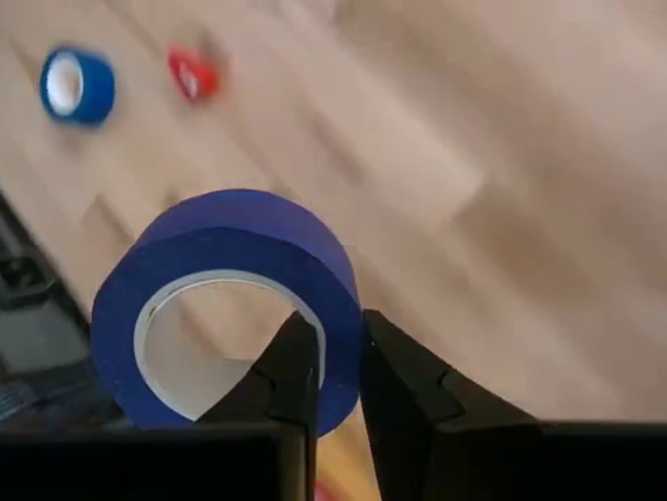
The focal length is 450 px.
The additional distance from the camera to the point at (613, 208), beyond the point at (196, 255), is 0.153 metres.
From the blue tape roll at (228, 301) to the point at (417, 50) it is 0.215 metres.
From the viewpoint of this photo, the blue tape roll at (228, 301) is 0.338 metres away.
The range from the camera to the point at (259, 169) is 0.320 metres.
